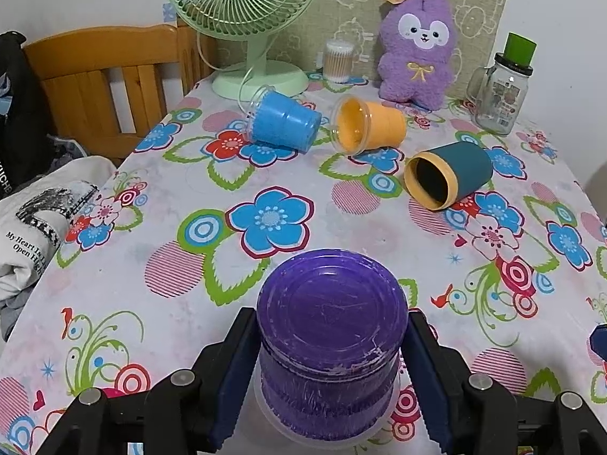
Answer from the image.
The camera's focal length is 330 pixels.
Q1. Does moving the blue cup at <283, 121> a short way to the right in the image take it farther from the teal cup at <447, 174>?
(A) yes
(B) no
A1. (B)

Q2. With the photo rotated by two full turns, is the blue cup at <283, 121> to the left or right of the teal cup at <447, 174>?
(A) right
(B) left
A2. (B)

